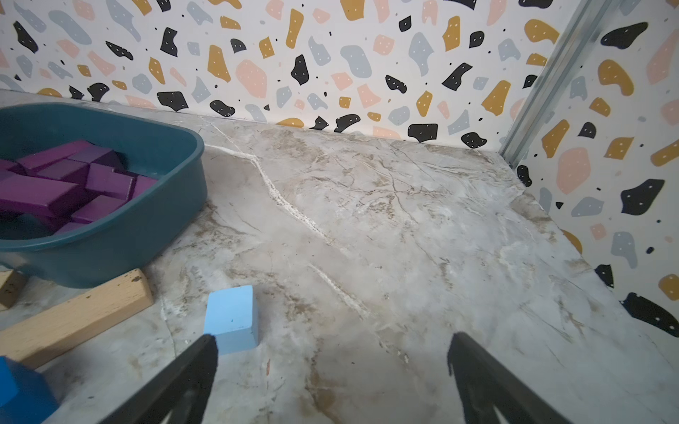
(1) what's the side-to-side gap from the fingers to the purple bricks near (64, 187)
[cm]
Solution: 23.7 to the left
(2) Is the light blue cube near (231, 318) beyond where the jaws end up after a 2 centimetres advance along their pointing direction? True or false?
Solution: true
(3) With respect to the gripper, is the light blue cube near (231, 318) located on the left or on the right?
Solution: left
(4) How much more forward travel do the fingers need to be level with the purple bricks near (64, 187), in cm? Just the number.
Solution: 12.9
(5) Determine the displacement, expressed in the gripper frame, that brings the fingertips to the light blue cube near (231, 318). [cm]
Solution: 6.7 to the left / 3.8 down / 4.5 forward
